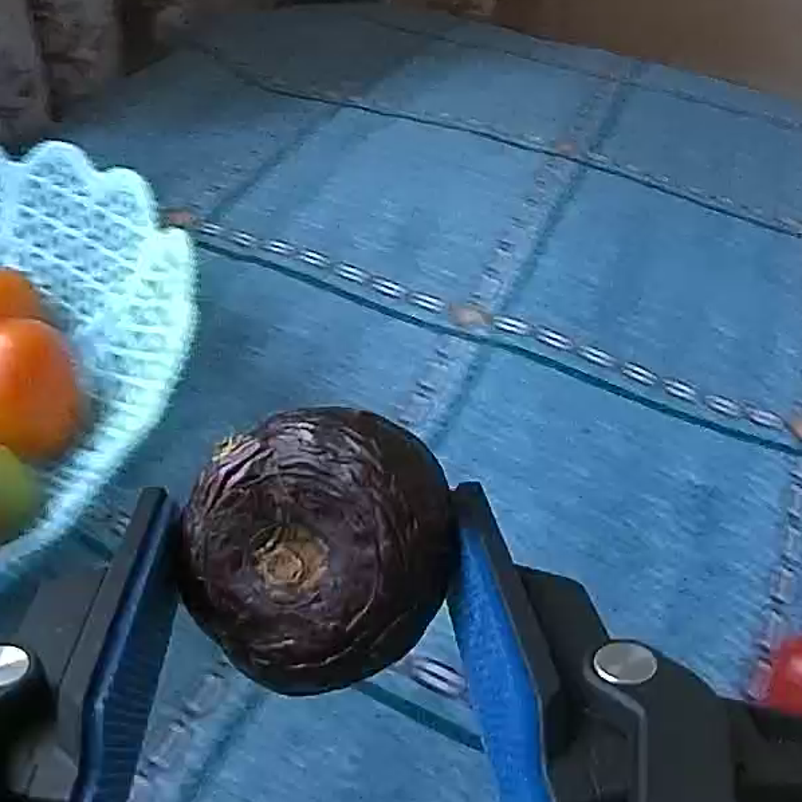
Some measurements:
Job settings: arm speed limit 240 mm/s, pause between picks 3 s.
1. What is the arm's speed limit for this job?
240 mm/s
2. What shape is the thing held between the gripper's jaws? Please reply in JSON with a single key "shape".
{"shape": "round"}
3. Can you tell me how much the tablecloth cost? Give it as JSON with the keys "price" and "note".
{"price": null, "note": "The photo doesn't show what the cloth cost, so I can't tell."}
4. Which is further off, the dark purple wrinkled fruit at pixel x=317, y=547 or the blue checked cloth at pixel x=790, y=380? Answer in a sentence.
From the camera's viewpoint, the farther of the dark purple wrinkled fruit at pixel x=317, y=547 and the blue checked cloth at pixel x=790, y=380 is the blue checked cloth.
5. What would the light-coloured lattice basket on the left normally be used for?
Holding fruit or similar items
